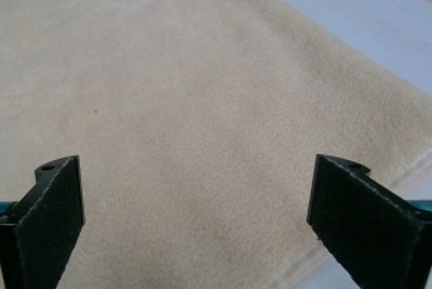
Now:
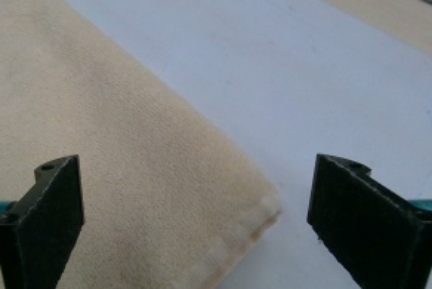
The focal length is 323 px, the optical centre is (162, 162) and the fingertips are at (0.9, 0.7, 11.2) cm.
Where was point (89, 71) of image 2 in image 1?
[303, 42]
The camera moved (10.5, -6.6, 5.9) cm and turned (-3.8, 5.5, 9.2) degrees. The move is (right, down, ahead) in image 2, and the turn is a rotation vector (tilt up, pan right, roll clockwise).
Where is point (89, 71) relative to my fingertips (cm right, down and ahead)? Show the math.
In image 1: (303, 42)
Lens distortion: small
Without the rotation = (303, 42) rotated by (3.8, -5.5, -9.2) degrees = (249, 3)
Shift in x = 249 - 89 = 160 px
Pixels from centre = 249 - 162 = 87 px
Depth = (focal length · move right - pixels from centre · move ahead) / shift = (323 · 10.5 - 87 · 5.9) / 160 = (3391.5 - 513.3) / 160 = 2878.2 / 160 = 18.0 cm
Right of the camera = (x - centre x) · depth / focal length = (89 - 162) · 18.0 / 323 = -4.1 cm
Down from the camera = (y - centre y) · depth / focal length = (71 - 162) · 18.0 / 323 = -5.1 cm
Offset = (right, down, depth) - fingertips = (-4.1, -5.1, 18.0) - (0.9, 0.7, 11.2) = (-5.0, -5.8, 6.8) cm
Between the fingers? no
